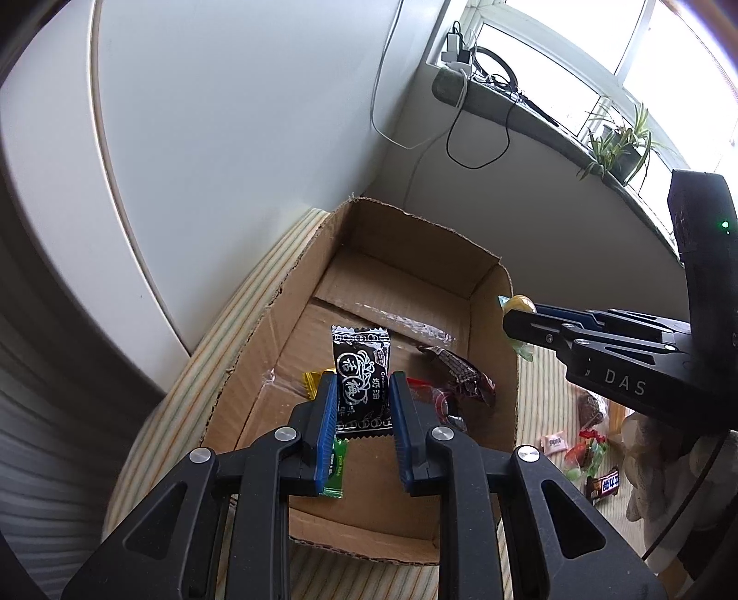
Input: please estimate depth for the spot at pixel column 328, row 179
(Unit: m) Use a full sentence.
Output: The spot at pixel column 328, row 179 appears at a camera distance of 0.342 m.
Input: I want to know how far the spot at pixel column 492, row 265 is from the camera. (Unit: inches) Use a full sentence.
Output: The estimated depth of the spot at pixel column 492, row 265 from the camera is 10.0 in.
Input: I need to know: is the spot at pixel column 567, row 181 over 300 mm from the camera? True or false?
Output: True.
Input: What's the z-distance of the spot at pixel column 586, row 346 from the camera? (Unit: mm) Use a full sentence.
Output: The camera sees the spot at pixel column 586, row 346 at a depth of 86 mm.
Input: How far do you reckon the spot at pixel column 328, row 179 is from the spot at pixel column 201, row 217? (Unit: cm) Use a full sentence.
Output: As the crow flies, the spot at pixel column 328, row 179 to the spot at pixel column 201, row 217 is 23.0 cm.
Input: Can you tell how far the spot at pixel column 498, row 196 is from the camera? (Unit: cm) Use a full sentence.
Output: The spot at pixel column 498, row 196 sits 56.9 cm from the camera.
